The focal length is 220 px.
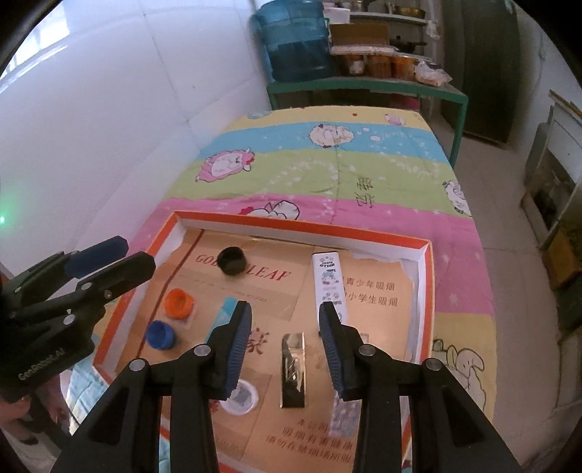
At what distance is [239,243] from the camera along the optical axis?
0.25m

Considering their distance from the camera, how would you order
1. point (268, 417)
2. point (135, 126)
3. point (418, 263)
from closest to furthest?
point (268, 417) → point (418, 263) → point (135, 126)

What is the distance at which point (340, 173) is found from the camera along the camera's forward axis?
0.30 meters

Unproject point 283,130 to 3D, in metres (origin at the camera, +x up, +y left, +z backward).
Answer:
(0.251, 0.009, -0.430)

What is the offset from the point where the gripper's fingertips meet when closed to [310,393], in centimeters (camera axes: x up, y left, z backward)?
(-7.6, -1.7, -1.9)

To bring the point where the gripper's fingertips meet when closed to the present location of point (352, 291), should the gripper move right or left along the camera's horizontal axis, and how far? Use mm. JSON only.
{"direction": "right", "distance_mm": 57}

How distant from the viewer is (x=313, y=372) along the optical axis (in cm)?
15.8

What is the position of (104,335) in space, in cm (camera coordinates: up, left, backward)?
(-9.8, 20.5, -17.5)

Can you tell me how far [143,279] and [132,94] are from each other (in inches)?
14.62

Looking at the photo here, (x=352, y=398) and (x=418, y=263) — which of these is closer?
(x=352, y=398)

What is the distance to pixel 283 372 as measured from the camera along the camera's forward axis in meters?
0.15

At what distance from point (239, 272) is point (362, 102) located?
1.54 metres

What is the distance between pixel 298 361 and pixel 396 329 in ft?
0.28

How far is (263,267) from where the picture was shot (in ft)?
0.75

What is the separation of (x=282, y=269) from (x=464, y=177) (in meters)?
1.36

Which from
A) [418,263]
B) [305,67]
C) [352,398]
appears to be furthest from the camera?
[305,67]

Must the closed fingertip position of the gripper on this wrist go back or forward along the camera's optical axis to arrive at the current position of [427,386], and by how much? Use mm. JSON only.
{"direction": "back", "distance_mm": 76}

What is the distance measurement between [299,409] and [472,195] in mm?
1301

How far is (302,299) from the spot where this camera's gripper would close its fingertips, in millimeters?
70

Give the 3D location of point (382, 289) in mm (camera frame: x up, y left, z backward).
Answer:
(-37, -86, -188)

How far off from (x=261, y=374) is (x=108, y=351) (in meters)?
0.19

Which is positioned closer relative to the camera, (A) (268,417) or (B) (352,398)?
(B) (352,398)

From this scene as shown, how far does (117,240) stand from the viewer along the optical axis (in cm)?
14.3

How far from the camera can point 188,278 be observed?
23.3cm

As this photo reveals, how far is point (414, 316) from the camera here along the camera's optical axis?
0.541ft

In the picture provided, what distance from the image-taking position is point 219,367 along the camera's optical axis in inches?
2.80

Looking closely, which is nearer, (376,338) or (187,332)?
(376,338)
